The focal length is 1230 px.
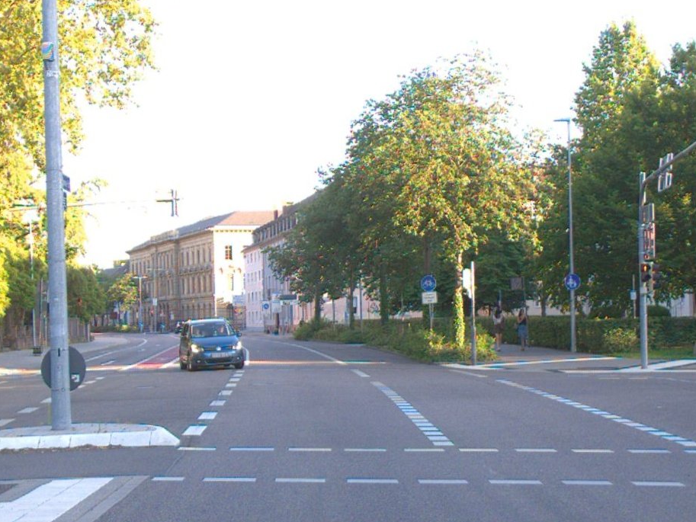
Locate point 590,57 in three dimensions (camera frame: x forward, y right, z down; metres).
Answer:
(56.95, 11.12, -8.89)

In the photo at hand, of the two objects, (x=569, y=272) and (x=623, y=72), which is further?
(x=623, y=72)

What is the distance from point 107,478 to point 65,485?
0.52 m

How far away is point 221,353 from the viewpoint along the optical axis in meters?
39.7

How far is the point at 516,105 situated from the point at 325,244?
2579 cm

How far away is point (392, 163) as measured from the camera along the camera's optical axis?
43.9 m

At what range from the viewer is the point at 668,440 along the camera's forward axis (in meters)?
16.1

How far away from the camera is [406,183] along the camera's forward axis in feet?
147

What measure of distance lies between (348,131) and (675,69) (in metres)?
13.6

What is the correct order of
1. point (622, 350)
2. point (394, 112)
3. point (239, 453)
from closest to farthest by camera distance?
1. point (239, 453)
2. point (622, 350)
3. point (394, 112)

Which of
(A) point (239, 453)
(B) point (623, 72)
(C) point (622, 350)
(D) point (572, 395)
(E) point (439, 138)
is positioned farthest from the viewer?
(B) point (623, 72)

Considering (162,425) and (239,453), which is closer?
(239,453)

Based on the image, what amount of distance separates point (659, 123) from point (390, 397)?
26307 mm

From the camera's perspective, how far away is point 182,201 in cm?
4178

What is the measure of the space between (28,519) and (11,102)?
37713 mm

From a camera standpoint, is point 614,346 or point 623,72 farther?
point 623,72

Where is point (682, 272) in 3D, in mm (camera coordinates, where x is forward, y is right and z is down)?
(48907, 13246, 439)

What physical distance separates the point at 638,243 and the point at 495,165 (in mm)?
6678

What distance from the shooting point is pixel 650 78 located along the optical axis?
48.0m

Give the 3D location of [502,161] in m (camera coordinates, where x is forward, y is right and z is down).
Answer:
(41.94, 5.26, -3.19)

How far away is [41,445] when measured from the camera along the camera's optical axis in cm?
1524

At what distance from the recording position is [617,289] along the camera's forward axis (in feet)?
158

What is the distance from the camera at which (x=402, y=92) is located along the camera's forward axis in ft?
167
